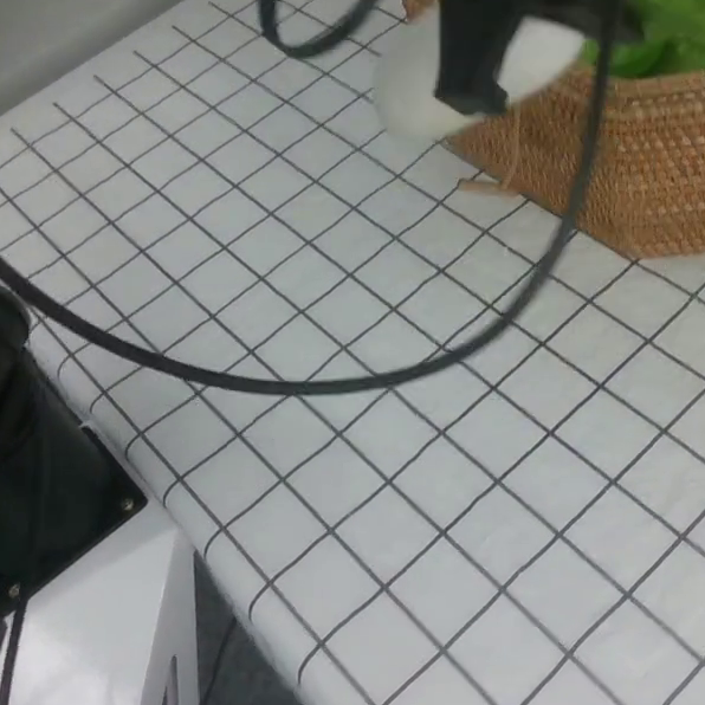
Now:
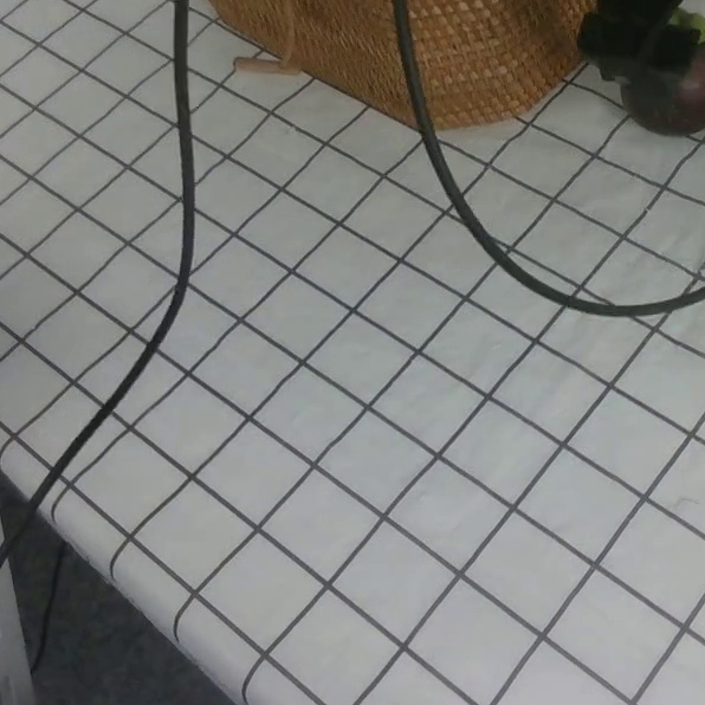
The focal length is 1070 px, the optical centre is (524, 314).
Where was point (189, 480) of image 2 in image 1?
[382, 591]
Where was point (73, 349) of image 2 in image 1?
[285, 447]
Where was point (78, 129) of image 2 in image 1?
[308, 236]
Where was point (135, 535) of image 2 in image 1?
[326, 642]
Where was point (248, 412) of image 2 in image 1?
[442, 526]
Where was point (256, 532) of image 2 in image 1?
[441, 654]
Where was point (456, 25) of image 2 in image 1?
[676, 158]
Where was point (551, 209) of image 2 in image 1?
out of view
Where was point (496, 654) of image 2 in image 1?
out of view
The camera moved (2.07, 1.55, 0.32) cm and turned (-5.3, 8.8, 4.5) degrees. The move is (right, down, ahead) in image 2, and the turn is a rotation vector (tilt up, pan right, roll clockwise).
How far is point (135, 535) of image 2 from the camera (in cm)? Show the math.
In image 1: (326, 642)
Lens distortion: small
Without the rotation = (326, 642) rotated by (5.3, -8.8, -4.5) degrees = (180, 568)
Parallax in x = 180 − 135 = 45 px
Pixels from centre = 180 − 524 = -344 px
Depth = (focal length × move right − pixels from centre × move ahead) / parallax = (1070 × 2.07 − (-344) × 0.32) / 45 = (2214.9 − (-110.08)) / 45 = 2324.98 / 45 = 51.7 cm
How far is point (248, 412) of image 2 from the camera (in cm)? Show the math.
In image 1: (442, 526)
Lens distortion: small
Without the rotation = (442, 526) rotated by (5.3, -8.8, -4.5) degrees = (289, 441)
Parallax in x = 289 − 248 = 41 px
Pixels from centre = 289 − 524 = -235 px
Depth = (focal length × move right − pixels from centre × move ahead) / parallax = (1070 × 2.07 − (-235) × 0.32) / 41 = (2214.9 − (-75.2)) / 41 = 2290.1 / 41 = 55.9 cm
